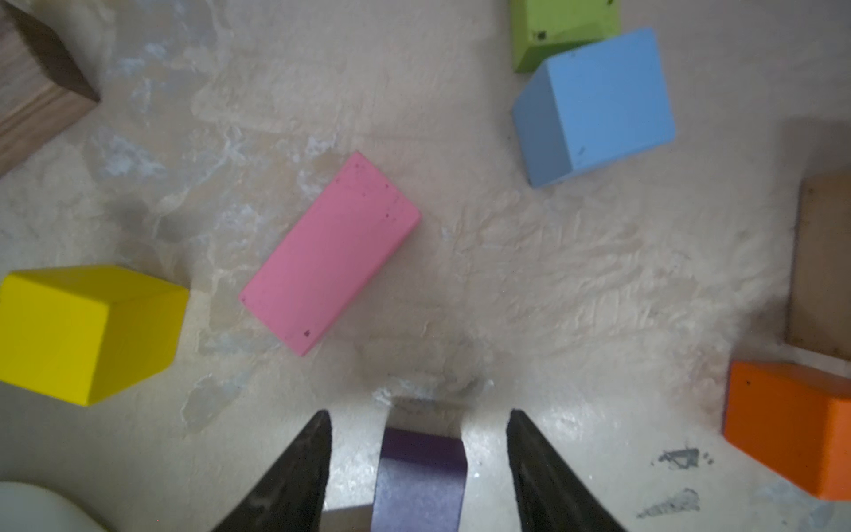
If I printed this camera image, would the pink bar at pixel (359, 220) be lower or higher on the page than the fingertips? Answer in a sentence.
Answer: In the camera image, the pink bar at pixel (359, 220) appears higher than the fingertips.
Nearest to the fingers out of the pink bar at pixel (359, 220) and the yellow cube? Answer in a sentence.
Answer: My pick is the pink bar.
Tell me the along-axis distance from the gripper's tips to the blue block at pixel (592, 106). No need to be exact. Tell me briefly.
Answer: 3 centimetres from the fingertips.
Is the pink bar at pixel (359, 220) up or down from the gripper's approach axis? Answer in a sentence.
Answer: Go up.
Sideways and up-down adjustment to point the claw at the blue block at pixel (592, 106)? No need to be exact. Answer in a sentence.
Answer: I'd say 5 centimetres right and 9 centimetres up.
